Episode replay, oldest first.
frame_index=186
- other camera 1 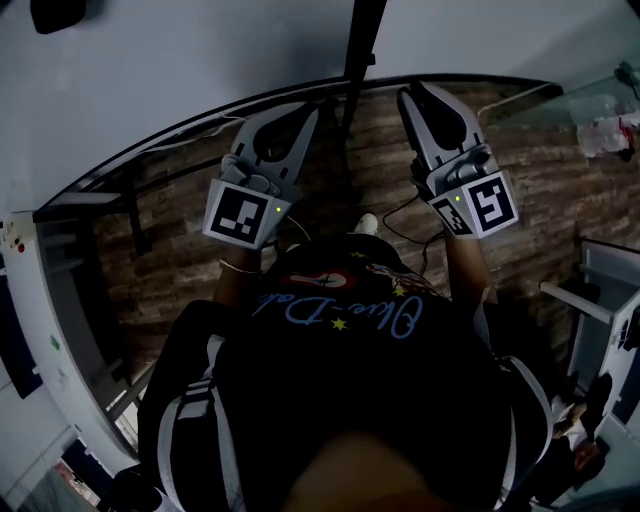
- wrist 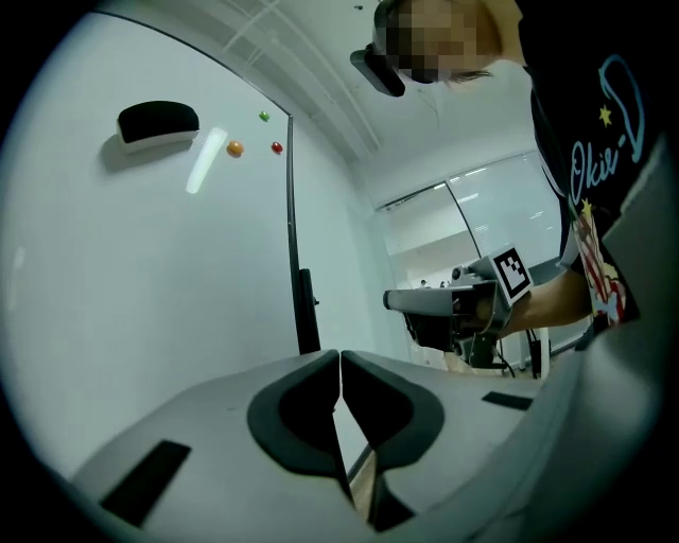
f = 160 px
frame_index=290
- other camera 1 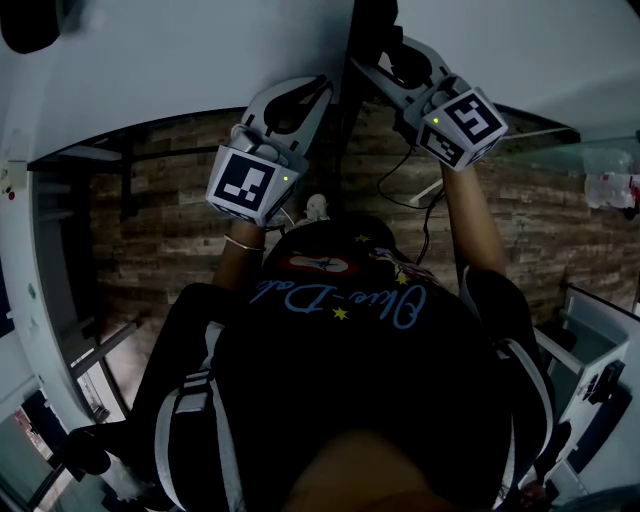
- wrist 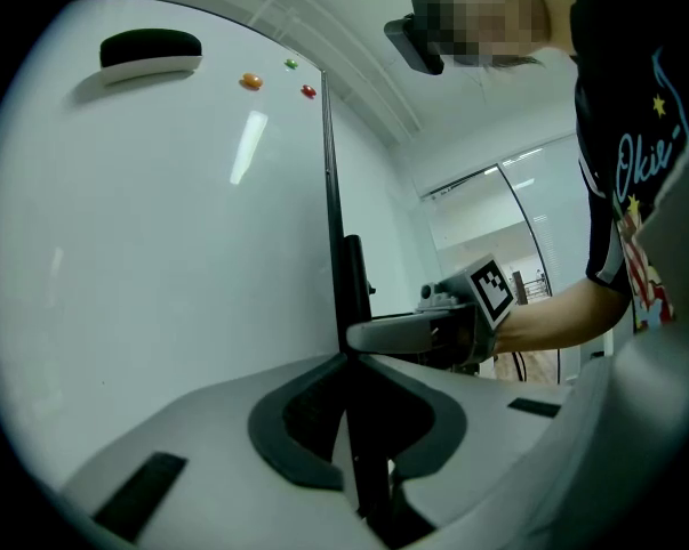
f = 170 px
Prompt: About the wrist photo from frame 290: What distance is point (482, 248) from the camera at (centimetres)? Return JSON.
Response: {"estimate_cm": 161.6}

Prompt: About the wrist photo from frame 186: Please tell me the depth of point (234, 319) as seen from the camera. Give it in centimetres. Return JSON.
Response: {"estimate_cm": 16.0}

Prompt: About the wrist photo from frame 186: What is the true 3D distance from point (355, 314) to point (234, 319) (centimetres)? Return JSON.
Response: {"estimate_cm": 100.5}

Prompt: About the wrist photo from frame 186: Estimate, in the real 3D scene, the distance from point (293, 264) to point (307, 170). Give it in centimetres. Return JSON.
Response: {"estimate_cm": 116.2}

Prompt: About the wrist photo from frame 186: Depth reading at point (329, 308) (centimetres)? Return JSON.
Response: {"estimate_cm": 87.2}

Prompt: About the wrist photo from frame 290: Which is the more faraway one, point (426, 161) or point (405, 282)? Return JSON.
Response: {"estimate": "point (426, 161)"}

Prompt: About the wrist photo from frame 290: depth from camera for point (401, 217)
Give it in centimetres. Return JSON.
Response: {"estimate_cm": 159.3}

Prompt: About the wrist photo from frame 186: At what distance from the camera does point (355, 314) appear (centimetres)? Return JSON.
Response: {"estimate_cm": 110.4}

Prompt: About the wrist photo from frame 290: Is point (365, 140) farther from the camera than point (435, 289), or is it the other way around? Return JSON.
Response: {"estimate": "point (365, 140)"}

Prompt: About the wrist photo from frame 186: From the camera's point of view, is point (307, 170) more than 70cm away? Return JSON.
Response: {"estimate": true}

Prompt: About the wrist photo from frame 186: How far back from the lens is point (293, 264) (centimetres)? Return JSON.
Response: {"estimate_cm": 26.1}

